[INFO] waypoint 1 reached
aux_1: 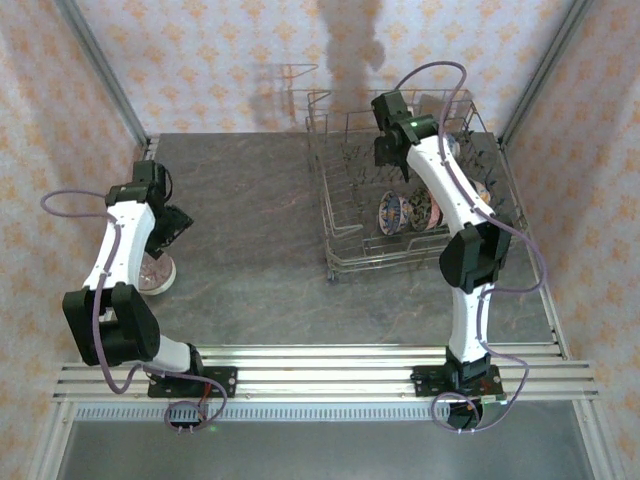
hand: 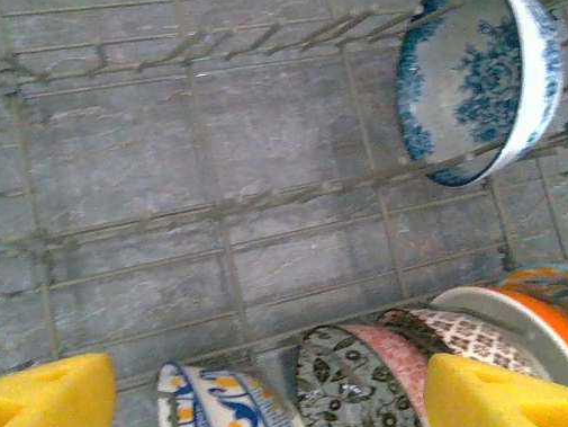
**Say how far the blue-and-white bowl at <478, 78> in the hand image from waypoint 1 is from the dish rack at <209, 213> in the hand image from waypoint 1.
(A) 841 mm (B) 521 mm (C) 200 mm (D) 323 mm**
C

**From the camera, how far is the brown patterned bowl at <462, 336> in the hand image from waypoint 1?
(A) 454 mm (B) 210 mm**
B

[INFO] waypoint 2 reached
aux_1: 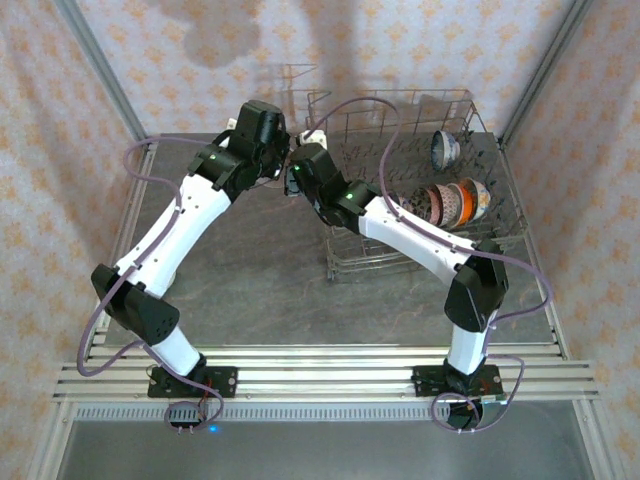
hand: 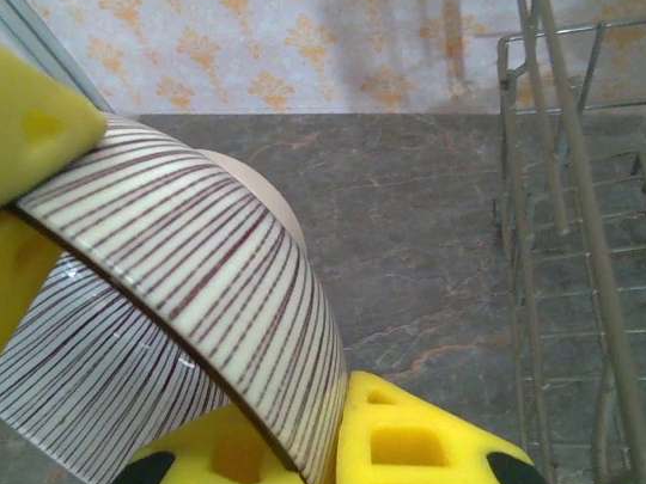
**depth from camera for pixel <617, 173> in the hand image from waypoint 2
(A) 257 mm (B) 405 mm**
B

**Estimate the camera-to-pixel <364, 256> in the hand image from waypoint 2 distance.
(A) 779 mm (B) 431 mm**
B

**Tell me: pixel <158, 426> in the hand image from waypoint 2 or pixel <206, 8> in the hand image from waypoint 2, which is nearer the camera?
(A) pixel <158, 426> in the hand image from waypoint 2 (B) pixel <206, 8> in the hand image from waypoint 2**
A

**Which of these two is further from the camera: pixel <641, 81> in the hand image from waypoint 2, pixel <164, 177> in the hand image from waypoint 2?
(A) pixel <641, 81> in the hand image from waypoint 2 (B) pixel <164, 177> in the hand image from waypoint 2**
A

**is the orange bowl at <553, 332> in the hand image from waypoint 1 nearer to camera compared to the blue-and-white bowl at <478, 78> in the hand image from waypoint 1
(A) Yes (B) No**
A

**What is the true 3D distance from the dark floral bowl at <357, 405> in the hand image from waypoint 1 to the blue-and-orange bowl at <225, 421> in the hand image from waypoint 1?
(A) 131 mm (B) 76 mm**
A

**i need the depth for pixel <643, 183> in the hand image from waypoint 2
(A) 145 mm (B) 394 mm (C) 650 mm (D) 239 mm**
B

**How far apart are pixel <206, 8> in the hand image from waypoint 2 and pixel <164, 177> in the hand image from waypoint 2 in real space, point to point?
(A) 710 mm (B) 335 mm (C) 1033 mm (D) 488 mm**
D

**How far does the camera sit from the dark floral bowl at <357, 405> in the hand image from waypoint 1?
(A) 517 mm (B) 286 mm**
B

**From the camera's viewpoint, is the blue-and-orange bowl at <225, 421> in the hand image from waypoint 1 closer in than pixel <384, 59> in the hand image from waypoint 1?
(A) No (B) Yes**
B

